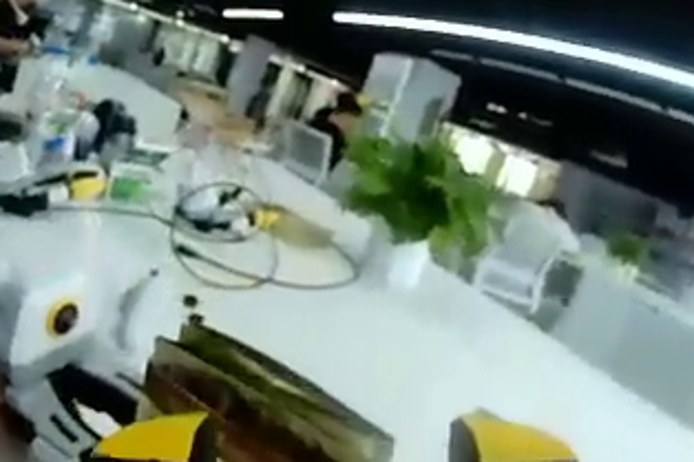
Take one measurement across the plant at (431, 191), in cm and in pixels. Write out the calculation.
Physical size: about 29.0 cm
Edges: (354, 178), (493, 203)
Size in pixels = sqrt((493 - 354)^2 + (203 - 178)^2) = 141 px
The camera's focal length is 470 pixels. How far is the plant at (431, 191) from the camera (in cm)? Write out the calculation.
Depth = focal length * physical size / size in pixels = 470 * 29.0 / 141 = 96.7 cm
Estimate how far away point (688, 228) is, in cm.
415.6
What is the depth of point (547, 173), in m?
4.973
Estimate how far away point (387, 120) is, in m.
5.316
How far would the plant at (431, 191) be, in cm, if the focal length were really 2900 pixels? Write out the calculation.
Depth = focal length * physical size / size in pixels = 2900 * 29.0 / 141 = 596.5 cm
